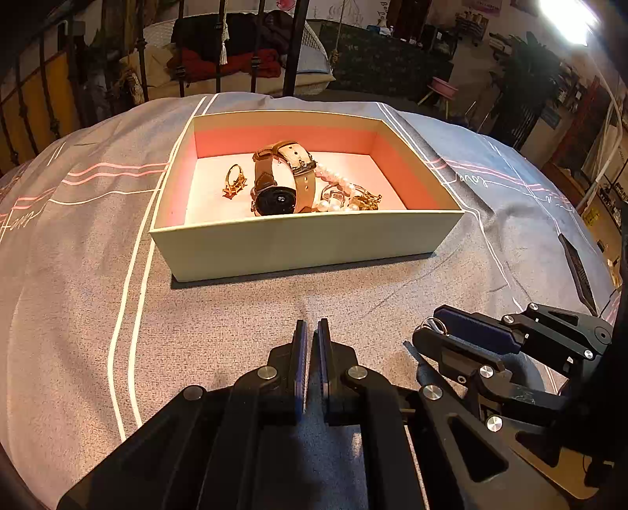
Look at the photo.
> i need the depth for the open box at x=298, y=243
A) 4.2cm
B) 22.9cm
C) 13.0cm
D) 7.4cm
C)
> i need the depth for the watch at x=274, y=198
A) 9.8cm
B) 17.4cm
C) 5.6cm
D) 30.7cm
B)
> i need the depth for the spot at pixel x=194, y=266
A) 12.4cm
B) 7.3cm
A)
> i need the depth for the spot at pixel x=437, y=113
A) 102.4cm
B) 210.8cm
B)
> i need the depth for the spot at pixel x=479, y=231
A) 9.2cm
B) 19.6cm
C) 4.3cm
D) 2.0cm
B)
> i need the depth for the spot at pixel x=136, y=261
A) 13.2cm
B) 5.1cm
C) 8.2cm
A)
